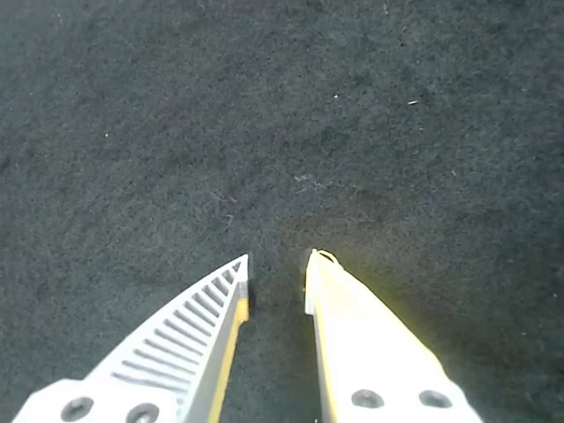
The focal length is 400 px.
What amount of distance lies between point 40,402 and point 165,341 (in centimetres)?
2.7

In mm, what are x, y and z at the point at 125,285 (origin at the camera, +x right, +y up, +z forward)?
(-56, -30, 154)

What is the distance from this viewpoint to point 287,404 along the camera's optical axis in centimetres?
14.0

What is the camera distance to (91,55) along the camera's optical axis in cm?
16.7

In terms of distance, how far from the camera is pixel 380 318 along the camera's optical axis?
0.098 meters

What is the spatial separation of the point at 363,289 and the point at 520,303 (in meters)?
0.062

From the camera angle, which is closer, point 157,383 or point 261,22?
point 157,383

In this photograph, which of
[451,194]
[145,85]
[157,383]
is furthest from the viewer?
[145,85]

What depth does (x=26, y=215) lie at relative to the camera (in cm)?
16.4

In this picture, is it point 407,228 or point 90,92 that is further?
point 90,92

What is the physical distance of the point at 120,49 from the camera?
165 millimetres

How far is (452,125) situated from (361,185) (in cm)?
3.9

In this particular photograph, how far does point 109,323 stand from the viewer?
0.154m

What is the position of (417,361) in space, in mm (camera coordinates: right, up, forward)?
(30, -32, 83)

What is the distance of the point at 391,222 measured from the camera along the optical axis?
142 millimetres

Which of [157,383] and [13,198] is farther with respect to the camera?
[13,198]

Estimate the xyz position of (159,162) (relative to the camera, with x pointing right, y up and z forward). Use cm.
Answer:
(-4.4, 1.7, 15.7)

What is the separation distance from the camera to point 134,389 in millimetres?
75

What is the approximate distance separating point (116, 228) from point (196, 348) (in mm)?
82

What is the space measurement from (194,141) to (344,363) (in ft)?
0.339

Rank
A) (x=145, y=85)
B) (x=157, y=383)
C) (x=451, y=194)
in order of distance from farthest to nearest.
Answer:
(x=145, y=85)
(x=451, y=194)
(x=157, y=383)

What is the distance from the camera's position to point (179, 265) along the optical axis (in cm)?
15.2

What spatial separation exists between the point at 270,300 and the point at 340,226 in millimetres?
37
